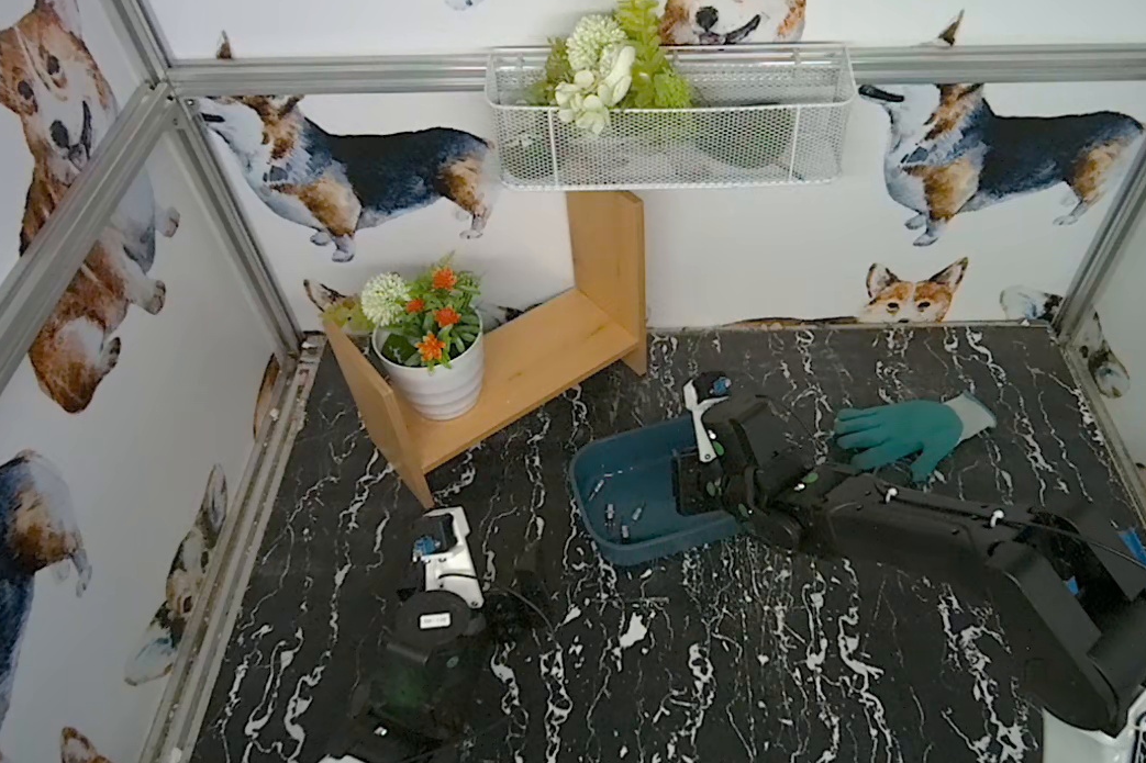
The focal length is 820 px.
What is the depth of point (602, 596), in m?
0.97
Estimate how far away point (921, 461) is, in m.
1.08
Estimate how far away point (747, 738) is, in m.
0.86
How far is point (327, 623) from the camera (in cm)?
94.7
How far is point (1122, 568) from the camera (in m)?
0.54
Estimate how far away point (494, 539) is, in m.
1.02
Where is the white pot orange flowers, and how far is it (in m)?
(429, 338), 0.944 m
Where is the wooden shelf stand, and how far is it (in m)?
(563, 338), 1.145 m
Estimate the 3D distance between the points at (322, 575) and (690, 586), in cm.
44.2
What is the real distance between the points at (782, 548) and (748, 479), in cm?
6.8
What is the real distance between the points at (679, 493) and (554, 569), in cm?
22.8
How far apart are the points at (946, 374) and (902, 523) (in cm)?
63.2
